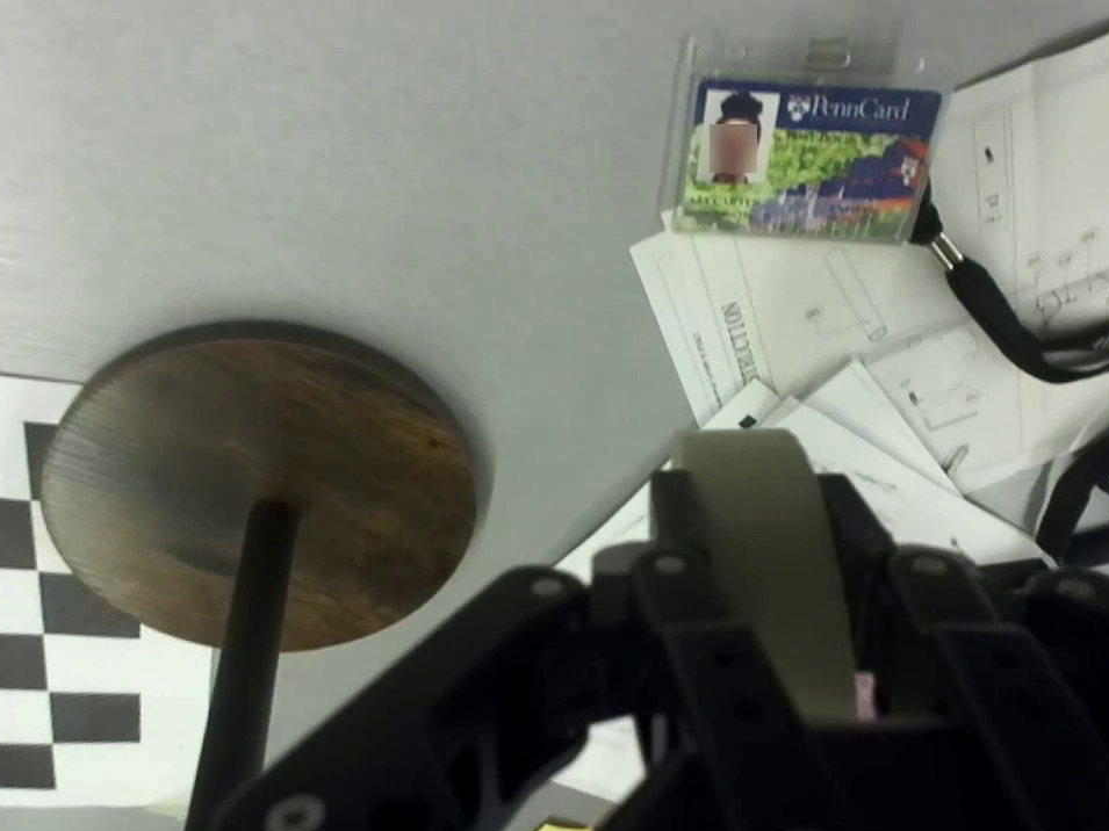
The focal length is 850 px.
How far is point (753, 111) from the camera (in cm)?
29.5
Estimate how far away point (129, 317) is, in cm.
30.8
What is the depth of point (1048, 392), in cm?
40.4
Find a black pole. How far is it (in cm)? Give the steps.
Location: (231, 758)
Edges: (219, 666), (274, 677)
Span in the image = sqrt((274 - 219)^2 + (677 - 666)^2) = 56 px
Actual span: about 1.8 cm
Distance from the camera = focal length * actual span / span in the image = 850 * 1.8 / 56 = 27.3 cm
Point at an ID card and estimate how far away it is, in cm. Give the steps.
Location: (804, 160)
Edges: (685, 154), (926, 166)
Span in the image = sqrt((926 - 685)^2 + (166 - 154)^2) = 241 px
Actual span: about 8.8 cm
Distance from the camera = focal length * actual span / span in the image = 850 * 8.8 / 241 = 31.0 cm
